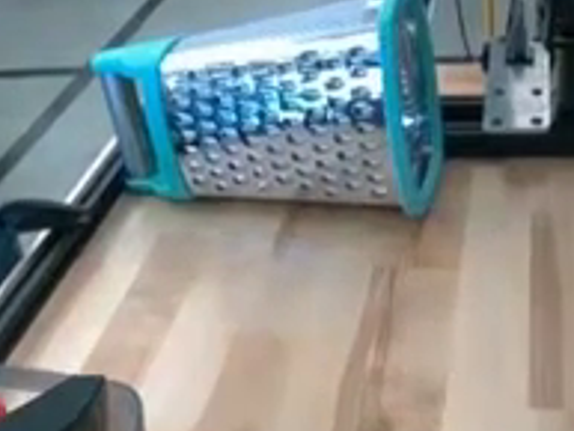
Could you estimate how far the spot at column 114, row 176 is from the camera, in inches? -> 30.1 inches
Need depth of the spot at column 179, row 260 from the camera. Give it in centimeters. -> 67.5 centimeters
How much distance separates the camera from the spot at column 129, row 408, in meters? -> 0.427 meters
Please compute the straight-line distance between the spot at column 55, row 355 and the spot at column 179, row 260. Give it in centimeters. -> 11.8 centimeters
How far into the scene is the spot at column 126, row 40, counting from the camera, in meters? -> 3.461 meters
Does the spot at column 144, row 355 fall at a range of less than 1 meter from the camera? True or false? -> true
